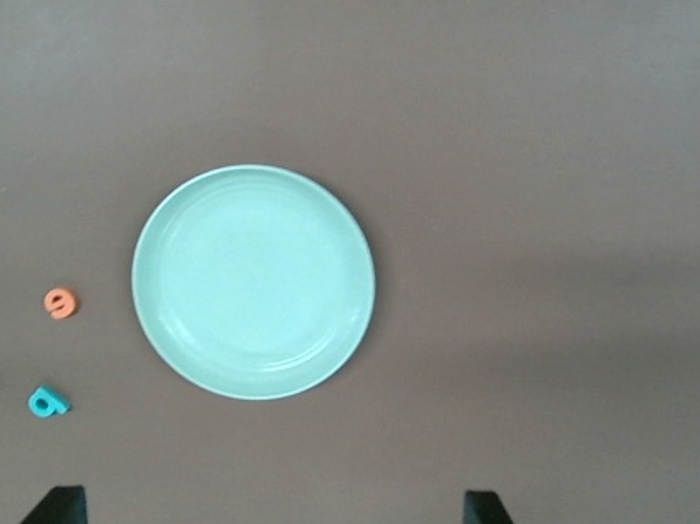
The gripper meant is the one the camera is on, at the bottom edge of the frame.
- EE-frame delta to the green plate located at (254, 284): 4 cm left, 0 cm up and 39 cm forward
